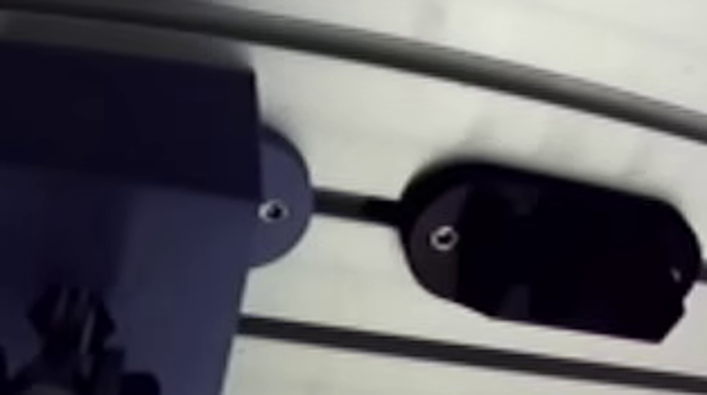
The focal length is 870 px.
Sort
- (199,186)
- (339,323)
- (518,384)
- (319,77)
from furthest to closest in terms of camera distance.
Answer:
(518,384), (339,323), (319,77), (199,186)

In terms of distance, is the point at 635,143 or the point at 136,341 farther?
the point at 635,143

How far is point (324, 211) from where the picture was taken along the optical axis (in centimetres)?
26.3

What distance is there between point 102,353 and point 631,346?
0.680ft

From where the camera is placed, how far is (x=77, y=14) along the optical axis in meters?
0.22

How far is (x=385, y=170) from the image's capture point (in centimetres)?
25.5

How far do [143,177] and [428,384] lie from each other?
0.527ft

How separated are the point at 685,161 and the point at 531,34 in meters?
0.07

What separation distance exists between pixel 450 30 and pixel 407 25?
1.2cm

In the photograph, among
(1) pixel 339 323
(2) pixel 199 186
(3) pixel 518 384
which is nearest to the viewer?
(2) pixel 199 186

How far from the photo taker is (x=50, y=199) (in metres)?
0.17

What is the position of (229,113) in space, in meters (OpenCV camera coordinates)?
(-0.030, -0.020, 0.208)

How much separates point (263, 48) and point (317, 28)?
0.054 feet

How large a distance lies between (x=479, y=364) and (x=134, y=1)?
169 millimetres

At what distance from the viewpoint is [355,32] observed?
0.783ft

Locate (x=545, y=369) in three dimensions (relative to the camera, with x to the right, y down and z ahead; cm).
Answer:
(7.1, 6.0, 30.5)

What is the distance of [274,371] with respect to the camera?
11.42 inches

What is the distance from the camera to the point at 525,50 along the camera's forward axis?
239 mm

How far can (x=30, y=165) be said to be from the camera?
16.8 centimetres

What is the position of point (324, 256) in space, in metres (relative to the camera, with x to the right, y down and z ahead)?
(-0.009, 0.018, 0.268)

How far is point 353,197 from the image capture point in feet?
0.87

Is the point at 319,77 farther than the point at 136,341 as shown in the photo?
Yes

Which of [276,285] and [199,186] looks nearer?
[199,186]
